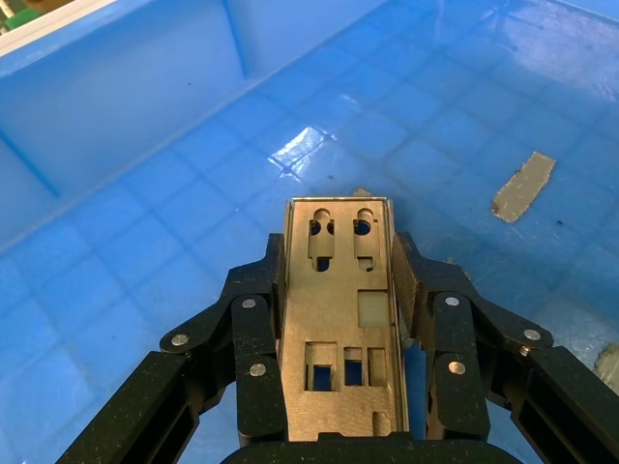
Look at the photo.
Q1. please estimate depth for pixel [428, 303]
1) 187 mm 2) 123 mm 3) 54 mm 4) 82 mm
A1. 2) 123 mm

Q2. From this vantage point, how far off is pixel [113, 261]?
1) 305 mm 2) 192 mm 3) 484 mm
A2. 2) 192 mm

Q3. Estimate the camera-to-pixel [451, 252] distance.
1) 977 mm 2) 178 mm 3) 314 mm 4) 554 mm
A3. 2) 178 mm

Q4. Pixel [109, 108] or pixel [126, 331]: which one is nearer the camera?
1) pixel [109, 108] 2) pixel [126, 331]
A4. 2) pixel [126, 331]

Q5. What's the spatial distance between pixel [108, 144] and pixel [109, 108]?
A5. 18 mm

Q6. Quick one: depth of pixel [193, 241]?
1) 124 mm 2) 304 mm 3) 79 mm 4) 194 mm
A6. 4) 194 mm

